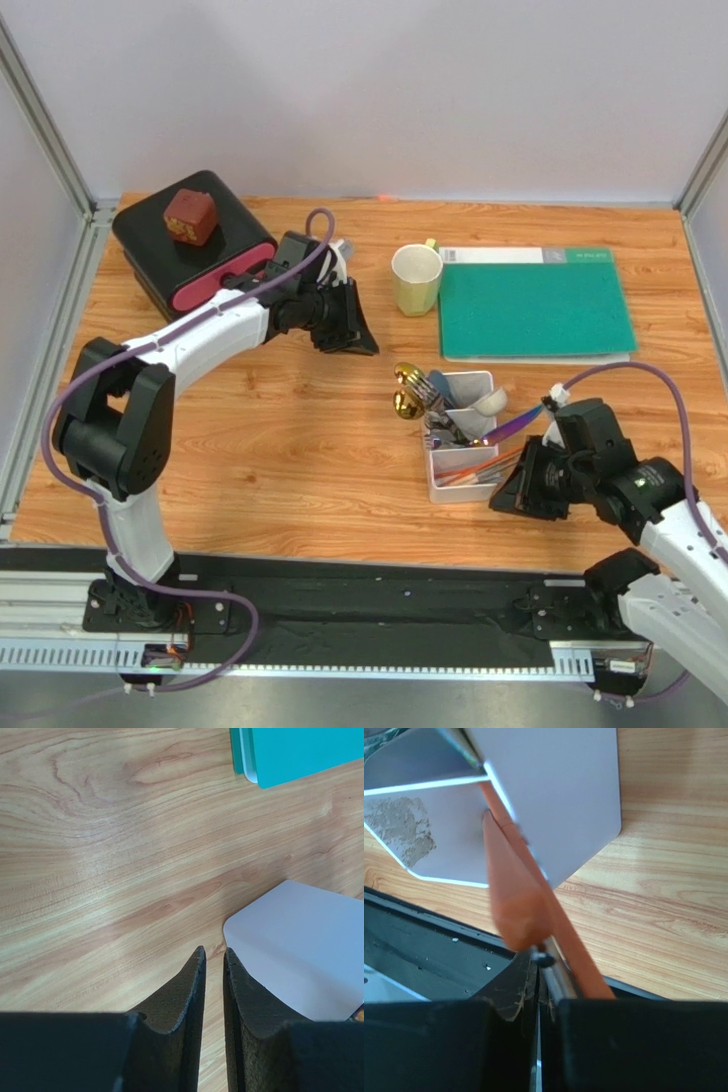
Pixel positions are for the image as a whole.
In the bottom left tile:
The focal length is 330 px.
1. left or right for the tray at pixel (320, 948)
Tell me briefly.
It's right for the tray at pixel (320, 948).
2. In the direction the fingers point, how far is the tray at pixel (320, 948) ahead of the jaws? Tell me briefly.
Close to 4.9 cm.
